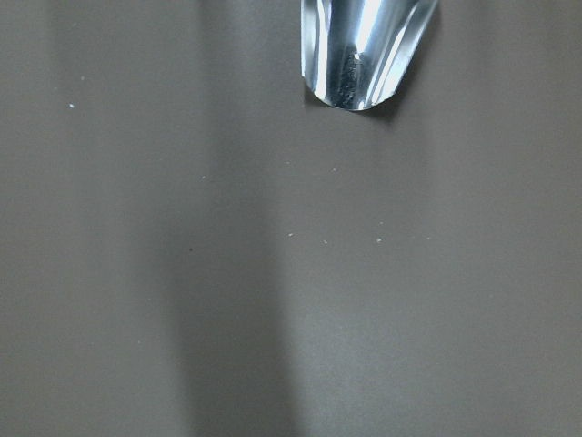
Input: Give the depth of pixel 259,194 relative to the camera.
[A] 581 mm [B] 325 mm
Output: [B]
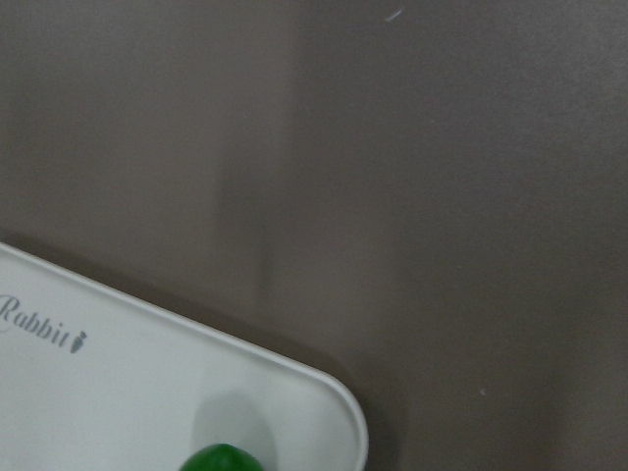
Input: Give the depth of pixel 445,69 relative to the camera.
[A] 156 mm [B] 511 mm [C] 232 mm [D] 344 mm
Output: [C]
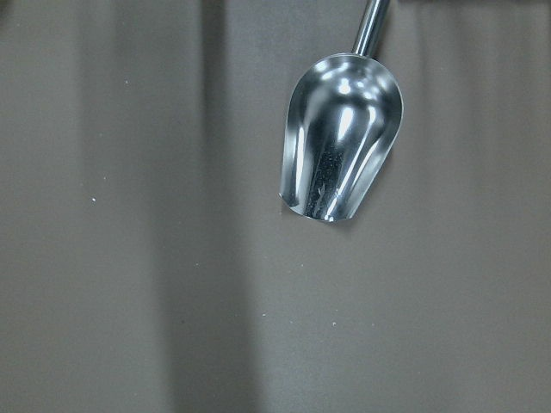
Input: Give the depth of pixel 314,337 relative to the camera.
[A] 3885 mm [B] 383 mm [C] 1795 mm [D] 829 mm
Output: [B]
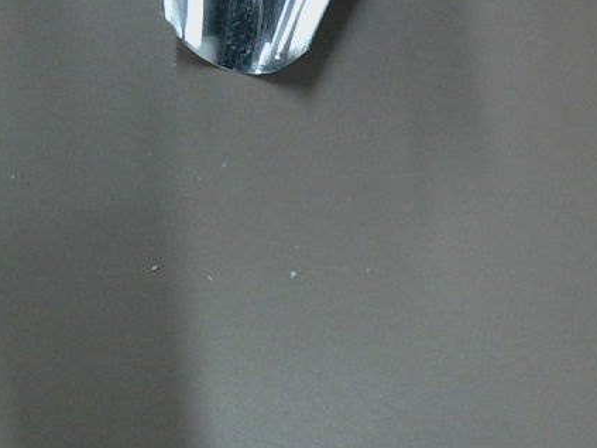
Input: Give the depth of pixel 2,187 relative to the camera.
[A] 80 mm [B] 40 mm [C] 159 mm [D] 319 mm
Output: [D]
